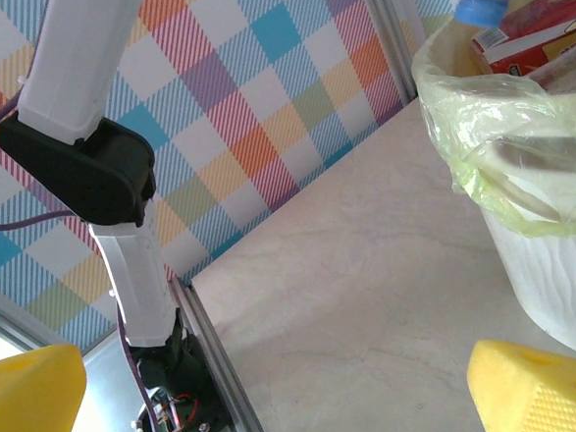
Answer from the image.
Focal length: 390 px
- lateral correction for the bin near x=510, y=139: right
- fingers to the bin near x=510, y=139 forward along the approach axis: 0.147 m
- the bin near x=510, y=139 up/down from approach axis (gripper frame): up: 0.016 m
